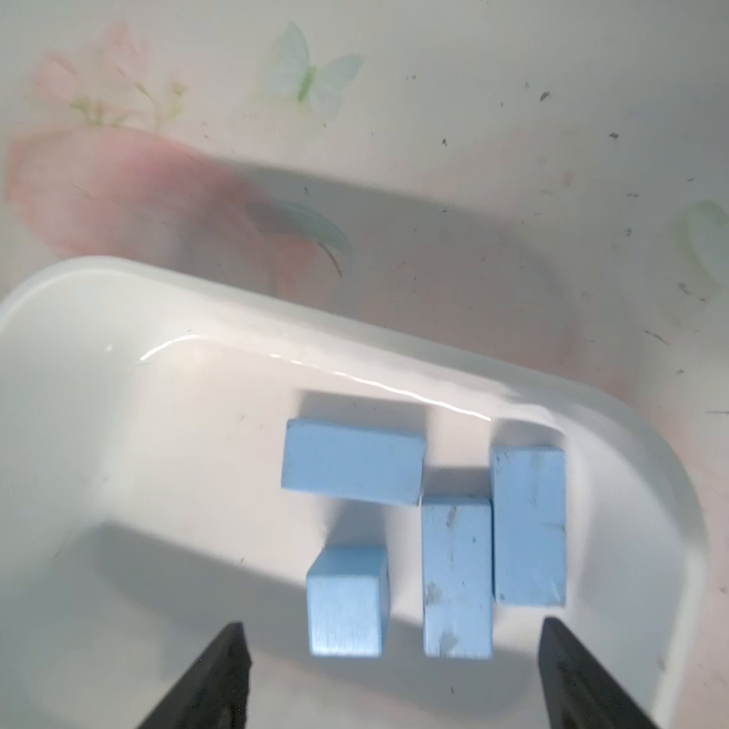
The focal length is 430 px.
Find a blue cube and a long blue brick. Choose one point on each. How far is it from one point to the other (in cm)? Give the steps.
Blue cube: at (349, 574), depth ≈ 16.8 cm
Long blue brick: at (527, 468), depth ≈ 17.4 cm
Difference in the image plane ≈ 8.1 cm
Depth difference = 17.4 - 16.8 = 0.6 cm
Straight-line distance = √(difference in the image plane² + depth difference²) = √(8.1² + 0.6²) = 8.1 cm
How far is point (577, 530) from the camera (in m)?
0.188
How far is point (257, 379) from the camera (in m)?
0.200
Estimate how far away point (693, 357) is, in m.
0.183
